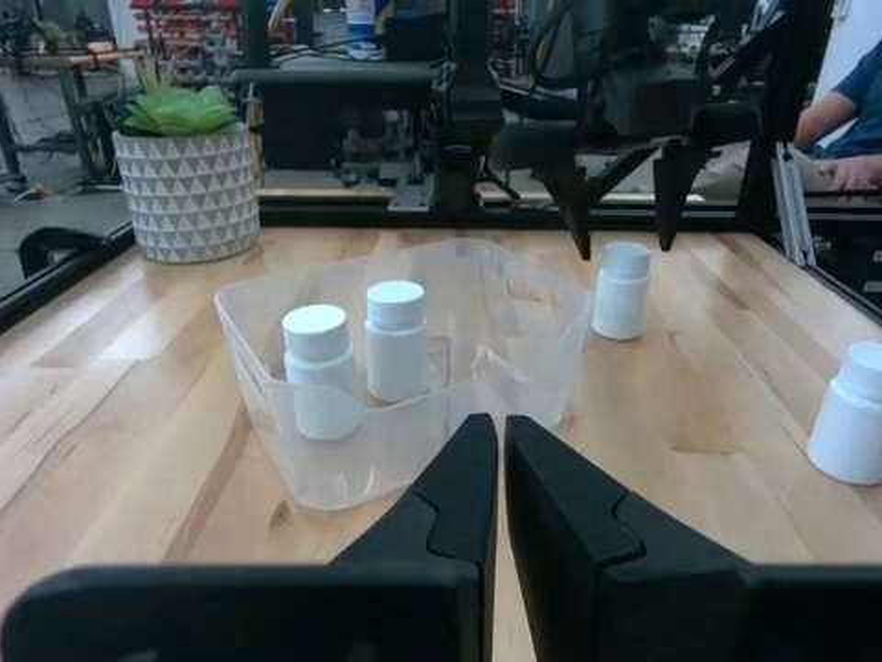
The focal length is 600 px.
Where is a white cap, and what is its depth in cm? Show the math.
Position in the image: (316, 339)
Opposite edges: (286, 337), (346, 328)
Size in the image = sqrt((346 - 286)^2 + (337 - 328)^2) = 61 px
True size: about 3.2 cm
Distance = focal length * true size / size in the image = 600 * 3.2 / 61 = 31.5 cm
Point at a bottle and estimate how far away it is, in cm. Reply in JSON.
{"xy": [871, 396], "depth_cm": 30.9}
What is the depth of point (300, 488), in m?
0.31
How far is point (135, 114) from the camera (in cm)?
59.5
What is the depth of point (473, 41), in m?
0.62
